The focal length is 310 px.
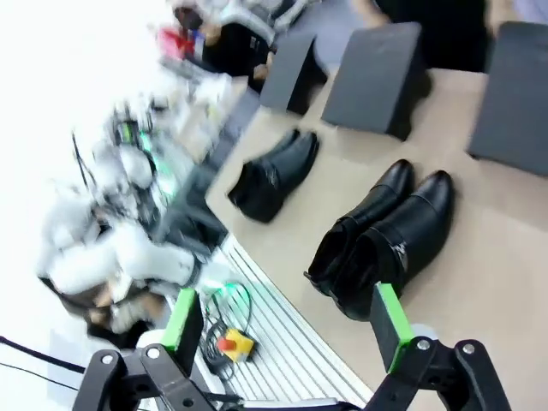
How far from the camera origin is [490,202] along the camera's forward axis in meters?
0.40

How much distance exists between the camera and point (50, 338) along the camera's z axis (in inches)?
105.46

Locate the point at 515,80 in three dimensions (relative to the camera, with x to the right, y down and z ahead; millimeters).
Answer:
(355, -193, 327)

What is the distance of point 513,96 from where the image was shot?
0.33 metres

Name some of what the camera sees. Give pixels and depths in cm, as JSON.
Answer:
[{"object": "red button", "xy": [233, 345], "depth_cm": 81.3}]

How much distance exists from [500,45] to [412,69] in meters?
0.19

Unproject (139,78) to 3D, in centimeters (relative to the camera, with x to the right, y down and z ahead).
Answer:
(-225.4, -223.0, 452.6)

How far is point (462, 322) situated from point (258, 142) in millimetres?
858

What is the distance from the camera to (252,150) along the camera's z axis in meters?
1.06

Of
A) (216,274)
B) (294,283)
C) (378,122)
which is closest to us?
(378,122)

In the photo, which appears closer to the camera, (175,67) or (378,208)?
(378,208)

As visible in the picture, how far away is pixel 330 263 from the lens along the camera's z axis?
49.4cm

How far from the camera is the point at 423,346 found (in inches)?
3.83

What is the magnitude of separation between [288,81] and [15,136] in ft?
15.79

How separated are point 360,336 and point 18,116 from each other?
5.26 meters

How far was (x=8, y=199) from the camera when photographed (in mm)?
3317

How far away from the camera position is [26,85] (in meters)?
3.32

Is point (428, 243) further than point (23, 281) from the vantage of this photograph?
No
